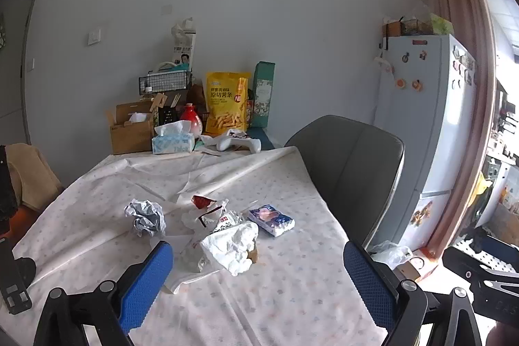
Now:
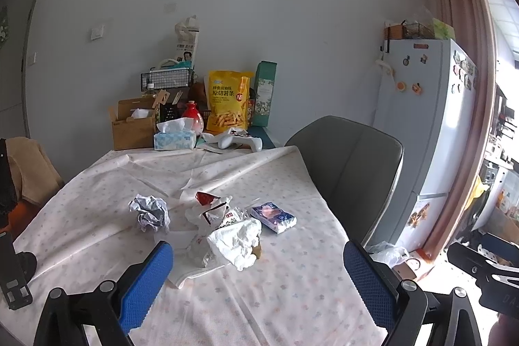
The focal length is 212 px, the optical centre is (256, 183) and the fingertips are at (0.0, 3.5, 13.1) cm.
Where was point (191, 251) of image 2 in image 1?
[186, 255]
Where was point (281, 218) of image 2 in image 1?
[279, 220]
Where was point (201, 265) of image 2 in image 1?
[196, 269]
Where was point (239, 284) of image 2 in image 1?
[234, 289]
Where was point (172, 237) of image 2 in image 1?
[167, 241]
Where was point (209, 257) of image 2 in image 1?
[204, 261]
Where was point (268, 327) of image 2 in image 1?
[263, 333]
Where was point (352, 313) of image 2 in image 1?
[351, 317]
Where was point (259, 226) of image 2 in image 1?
[255, 229]
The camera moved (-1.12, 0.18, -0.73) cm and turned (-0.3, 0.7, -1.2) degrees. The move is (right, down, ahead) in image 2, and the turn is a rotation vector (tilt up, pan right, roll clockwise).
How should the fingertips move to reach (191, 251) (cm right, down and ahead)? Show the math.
Same point in image 1: (186, 255)
Lens distortion: small
With the camera's turn undone = (186, 255) rotated by (0.3, -0.7, 1.2) degrees = (182, 253)
Disparity in x = 182 − 191 = -9 px, too small to triangulate
Estimated depth ≈ 29.0 cm
Right of the camera ≈ -9.6 cm
Down from the camera ≈ 10.1 cm
Offset = (right, down, depth) − fingertips = (-9.6, 10.1, 29.0) − (0.0, 3.5, 13.1) = (-9.6, 6.6, 15.9) cm
Between the fingers? no
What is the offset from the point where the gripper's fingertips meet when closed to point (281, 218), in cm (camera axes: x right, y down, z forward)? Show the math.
Same point in image 1: (279, 220)
Lens distortion: small
With the camera's turn undone = (279, 220) rotated by (0.3, -0.7, 1.2) degrees = (276, 219)
Disparity in x = 276 − 281 = -5 px, too small to triangulate
Estimated depth ≈ 37.5 cm
Right of the camera = (x − centre x) × depth ÷ focal length = (281 − 256) × 37.5 ÷ 212 = 4.4 cm
Down from the camera = (y − centre y) × depth ÷ focal length = (218 − 183) × 37.5 ÷ 212 = 6.2 cm
Offset = (right, down, depth) − fingertips = (4.4, 6.2, 37.5) − (0.0, 3.5, 13.1) = (4.4, 2.7, 24.4) cm
Between the fingers? no
